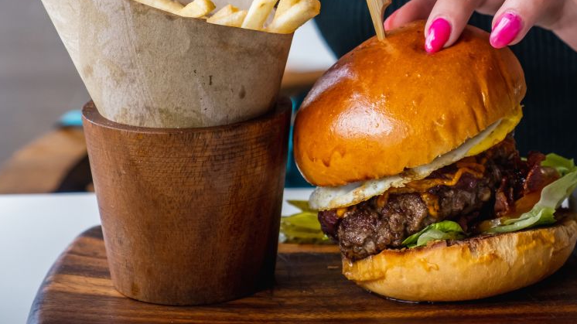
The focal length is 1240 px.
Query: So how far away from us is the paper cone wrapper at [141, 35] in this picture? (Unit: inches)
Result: 20.2 inches.
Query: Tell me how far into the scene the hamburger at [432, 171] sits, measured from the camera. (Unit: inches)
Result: About 22.1 inches.
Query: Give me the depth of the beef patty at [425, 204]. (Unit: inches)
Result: Estimated at 22.2 inches.
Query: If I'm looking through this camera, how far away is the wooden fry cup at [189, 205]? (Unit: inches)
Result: Looks like 21.3 inches.
